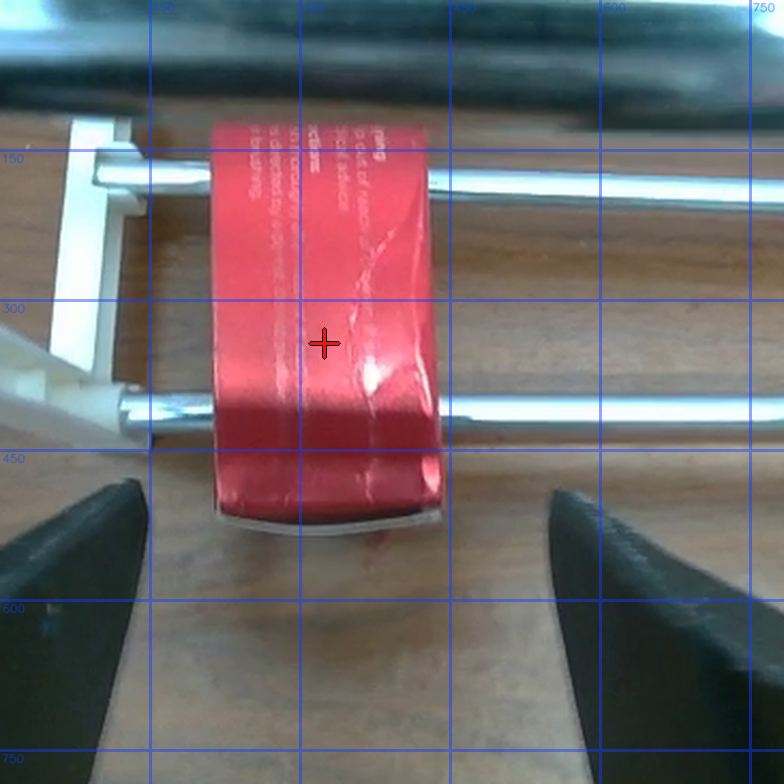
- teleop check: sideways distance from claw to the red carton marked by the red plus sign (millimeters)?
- 3 mm to the left
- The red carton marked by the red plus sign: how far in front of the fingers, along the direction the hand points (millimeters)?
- 19 mm
